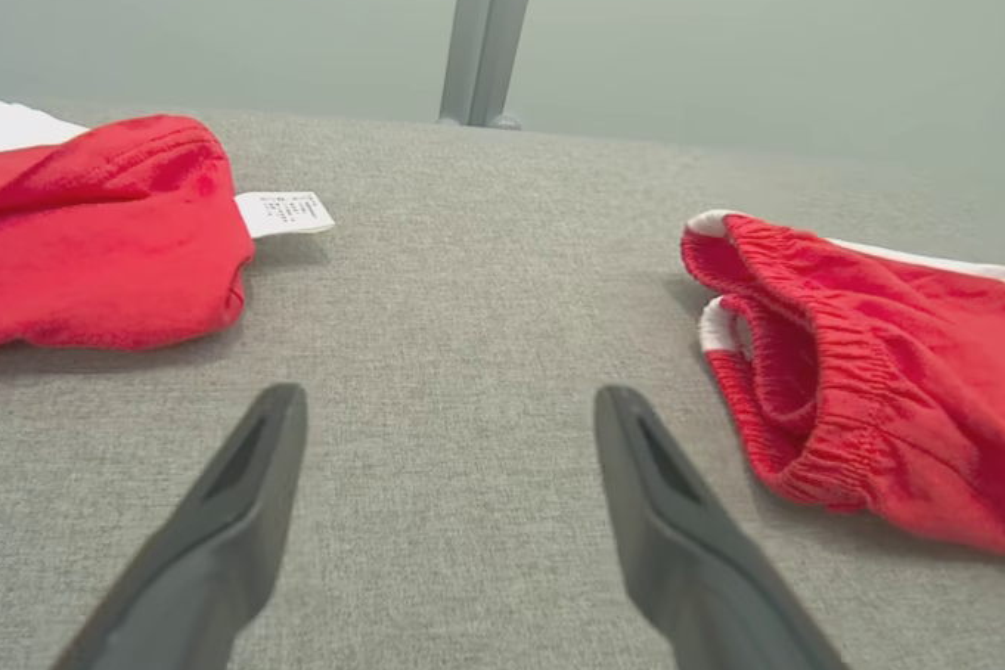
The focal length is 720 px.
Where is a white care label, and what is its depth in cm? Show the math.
Location: (281, 211)
Endpoints: (242, 216), (323, 208)
Span in the image = √((323 − 242)² + (216 − 208)²) = 81 px
Real span ≈ 3.0 cm
Depth = focal length × real span ÷ span in the image = 720 × 3.0 ÷ 81 = 26.7 cm
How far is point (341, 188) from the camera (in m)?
0.326
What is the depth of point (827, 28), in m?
0.737
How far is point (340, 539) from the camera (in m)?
0.189
